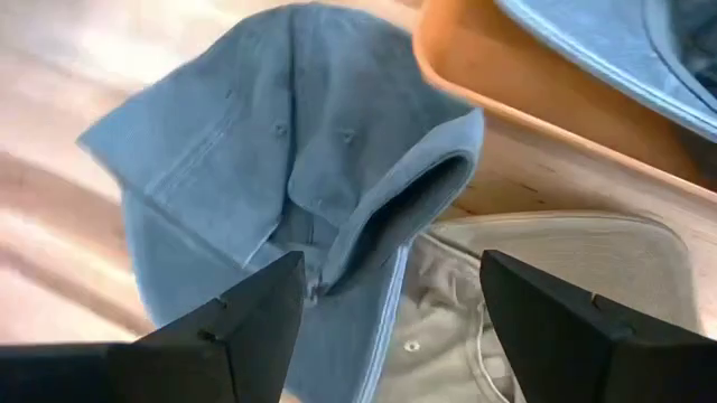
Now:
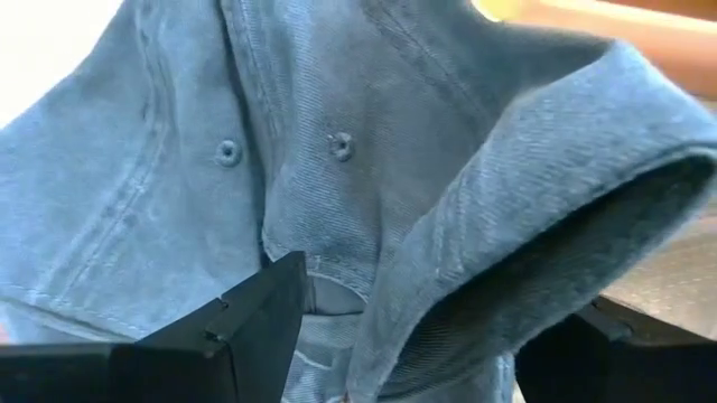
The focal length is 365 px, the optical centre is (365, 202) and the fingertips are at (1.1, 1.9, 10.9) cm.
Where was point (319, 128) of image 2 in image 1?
[336, 124]
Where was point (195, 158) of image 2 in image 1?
[258, 127]
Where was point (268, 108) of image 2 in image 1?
[309, 106]
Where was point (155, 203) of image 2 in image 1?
[224, 150]
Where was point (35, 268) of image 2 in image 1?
[151, 174]
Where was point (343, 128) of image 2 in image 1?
[350, 126]
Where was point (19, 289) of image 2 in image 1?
[141, 183]
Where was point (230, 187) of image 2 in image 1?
[275, 149]
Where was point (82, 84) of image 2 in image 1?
[197, 70]
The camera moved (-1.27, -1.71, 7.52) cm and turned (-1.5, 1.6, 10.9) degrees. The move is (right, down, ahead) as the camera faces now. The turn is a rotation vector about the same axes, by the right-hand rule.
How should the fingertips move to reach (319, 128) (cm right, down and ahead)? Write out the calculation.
Match in image 1: (336, 124)
Lens distortion: small
Corrected for the turn = (336, 124) rotated by (1.5, -1.6, -10.9) degrees = (310, 122)
Shift in x = 310 - 319 = -9 px, too small to triangulate
Estimated depth ≈ 11.1 cm
Right of the camera = (x - centre x) * depth / focal length = (319 - 365) * 11.1 / 365 = -1.4 cm
Down from the camera = (y - centre y) * depth / focal length = (128 - 202) * 11.1 / 365 = -2.3 cm
Offset = (right, down, depth) - fingertips = (-1.4, -2.3, 11.1) - (1.1, 1.9, 10.9) = (-2.5, -4.2, 0.2) cm
Between the fingers? no
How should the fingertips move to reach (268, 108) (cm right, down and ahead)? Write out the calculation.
Match in image 1: (309, 106)
Lens distortion: small, but the parallax is too slight for a reliable depth
Estimated depth ≈ 11.8 cm
Right of the camera = (x - centre x) * depth / focal length = (268 - 365) * 11.8 / 365 = -3.1 cm
Down from the camera = (y - centre y) * depth / focal length = (108 - 202) * 11.8 / 365 = -3.0 cm
Offset = (right, down, depth) - fingertips = (-3.1, -3.0, 11.8) - (1.1, 1.9, 10.9) = (-4.2, -4.9, 0.9) cm
Between the fingers? no
